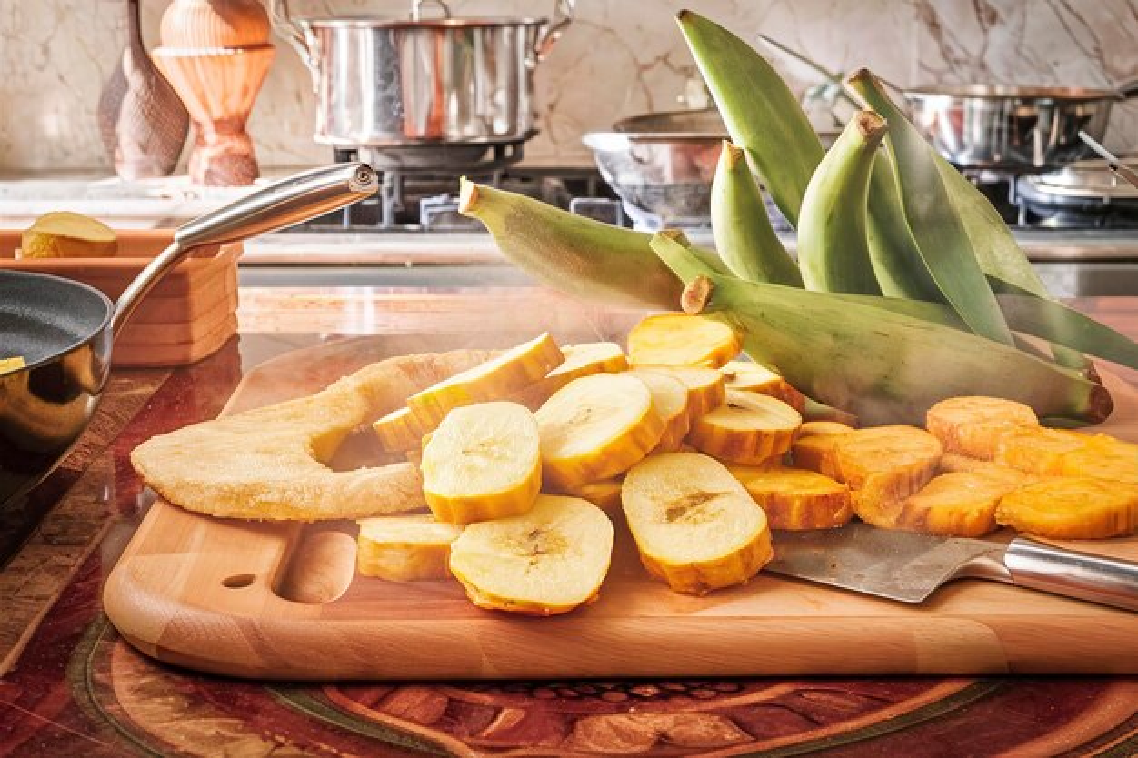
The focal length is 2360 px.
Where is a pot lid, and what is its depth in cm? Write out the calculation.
Location: (417, 22)
Edges: (297, 22), (546, 20)
Size in the image = √((546 − 297)² + (22 − 20)²) = 249 px
True size ≈ 20.3 cm
Distance from the camera = focal length × true size ÷ size in the image = 2360 × 20.3 ÷ 249 = 192.4 cm
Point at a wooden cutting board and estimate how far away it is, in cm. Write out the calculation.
Location: (620, 631)
Edges: (111, 580), (1137, 631)
Size in the image = √((1137 − 111)² + (631 − 580)²) = 1027 px
True size ≈ 41.6 cm
Distance from the camera = focal length × true size ÷ size in the image = 2360 × 41.6 ÷ 1027 = 95.6 cm
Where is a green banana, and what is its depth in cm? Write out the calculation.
Location: (878, 353)
Edges: (653, 248), (1108, 415)
Size in the image = √((1108 − 653)² + (415 − 248)²) = 485 px
True size ≈ 23.8 cm
Distance from the camera = focal length × true size ÷ size in the image = 2360 × 23.8 ÷ 485 = 115.8 cm
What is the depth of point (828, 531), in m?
1.037
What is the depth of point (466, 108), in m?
1.999
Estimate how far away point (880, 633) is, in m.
0.952
